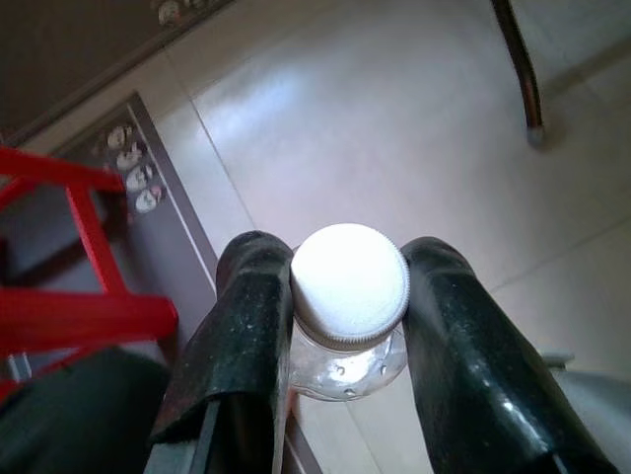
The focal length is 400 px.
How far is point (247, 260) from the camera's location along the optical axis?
8.1cm

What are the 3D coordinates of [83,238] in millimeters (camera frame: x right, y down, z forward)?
(-399, 9, 676)

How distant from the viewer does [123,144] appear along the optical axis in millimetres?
836

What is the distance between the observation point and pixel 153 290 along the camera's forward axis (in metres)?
0.787

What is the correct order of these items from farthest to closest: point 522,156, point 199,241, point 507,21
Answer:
point 199,241, point 522,156, point 507,21

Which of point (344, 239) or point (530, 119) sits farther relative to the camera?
point (530, 119)

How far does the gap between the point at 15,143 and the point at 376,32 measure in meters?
0.825

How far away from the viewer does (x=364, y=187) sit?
2.290 feet

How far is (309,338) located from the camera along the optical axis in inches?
3.58

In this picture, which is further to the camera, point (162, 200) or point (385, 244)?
point (162, 200)

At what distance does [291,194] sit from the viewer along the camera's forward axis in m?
0.730

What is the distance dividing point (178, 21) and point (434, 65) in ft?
1.783

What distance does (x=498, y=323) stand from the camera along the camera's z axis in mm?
63

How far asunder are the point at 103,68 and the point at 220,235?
0.475 m

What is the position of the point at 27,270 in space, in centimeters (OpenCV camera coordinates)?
(-62.1, 8.0, 84.7)

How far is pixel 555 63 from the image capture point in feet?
2.124

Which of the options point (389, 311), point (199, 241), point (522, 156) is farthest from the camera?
point (199, 241)

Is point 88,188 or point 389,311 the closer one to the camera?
point 389,311

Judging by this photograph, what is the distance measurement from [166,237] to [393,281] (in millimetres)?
772

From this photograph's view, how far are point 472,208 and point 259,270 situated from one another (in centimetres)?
63.6

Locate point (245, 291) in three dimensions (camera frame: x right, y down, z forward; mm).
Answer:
(-12, 10, 68)

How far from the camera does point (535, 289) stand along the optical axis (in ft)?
2.030

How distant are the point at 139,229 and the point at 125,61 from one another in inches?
14.60
